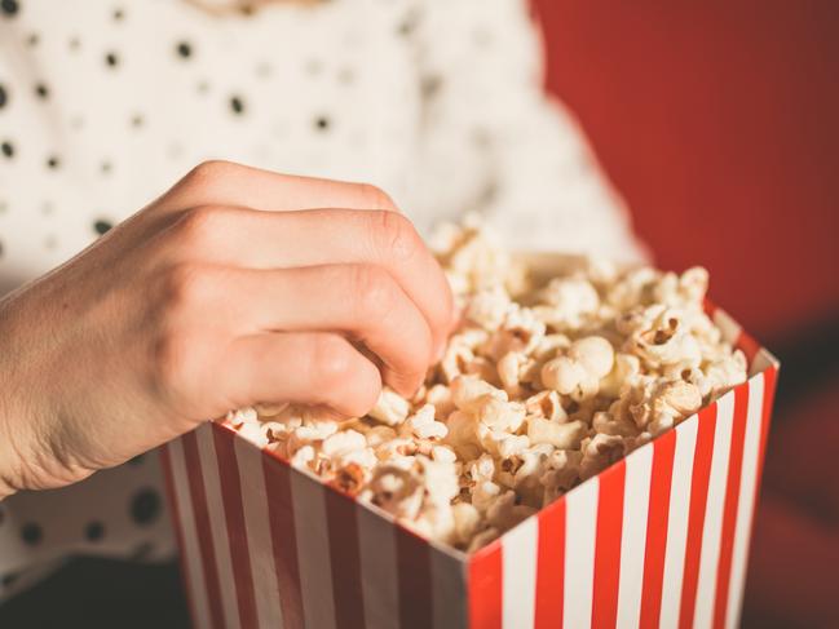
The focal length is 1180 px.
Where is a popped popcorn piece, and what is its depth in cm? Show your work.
Position in the image: (556, 433)
Edges: (528, 429), (584, 435)
Apparent span = √((584 - 528)² + (435 - 429)²) = 56 px
Physical span ≈ 1.5 cm
Depth = focal length · physical span / apparent span = 1180 · 1.5 / 56 = 31.6 cm
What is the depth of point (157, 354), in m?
0.277
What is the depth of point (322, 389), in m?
0.287
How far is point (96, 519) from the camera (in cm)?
42.6
